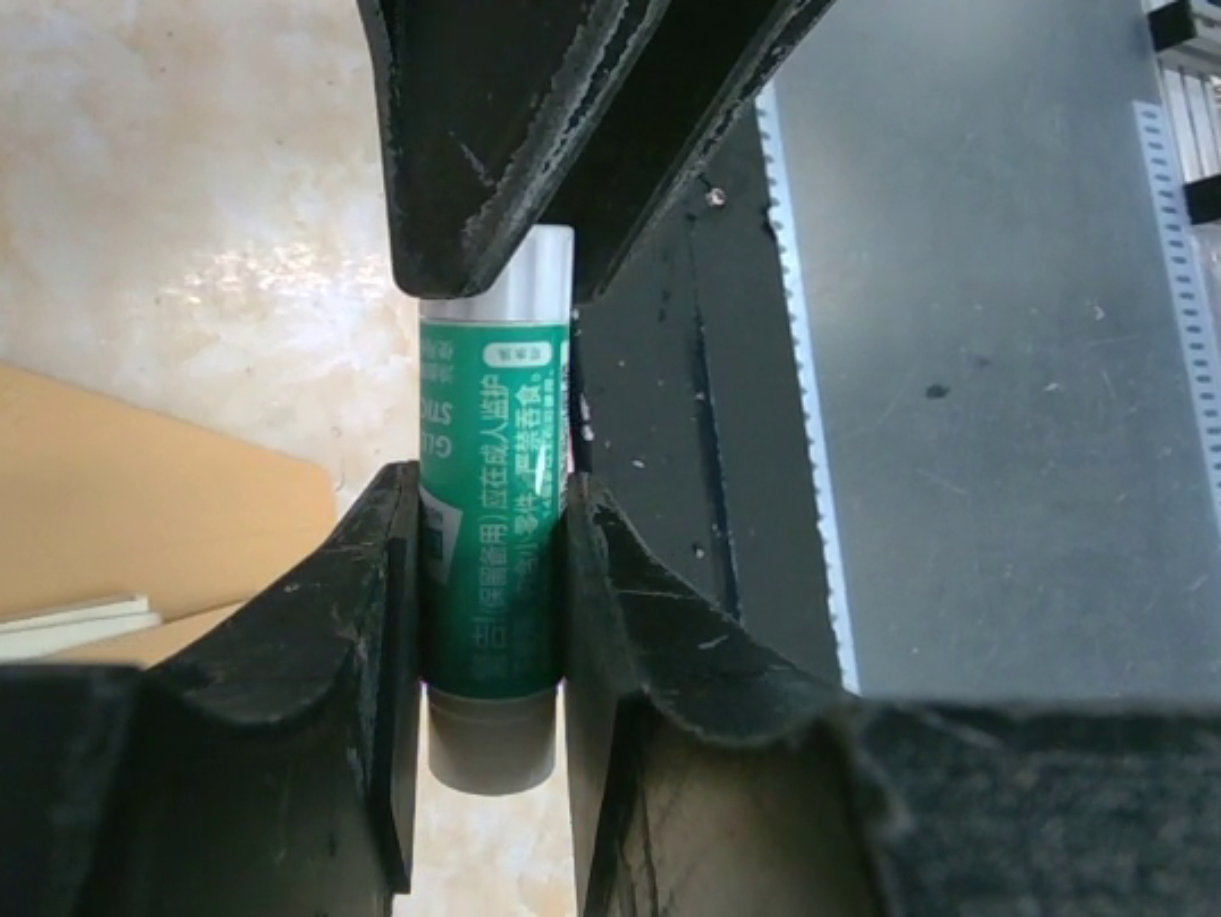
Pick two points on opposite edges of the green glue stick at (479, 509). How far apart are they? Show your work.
Real size ~ 1.7 cm
Endpoints: (423, 509), (559, 509)
Size in the image = 559 - 423 = 136 px
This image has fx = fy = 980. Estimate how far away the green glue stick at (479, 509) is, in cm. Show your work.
Distance = focal length * real size / size in the image = 980 * 1.7 / 136 = 12.2 cm
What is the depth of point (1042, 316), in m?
0.54
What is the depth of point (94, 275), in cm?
29.2
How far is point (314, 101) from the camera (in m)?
0.34
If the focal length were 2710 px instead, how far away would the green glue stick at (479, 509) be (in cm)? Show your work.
Distance = focal length * real size / size in the image = 2710 * 1.7 / 136 = 33.9 cm
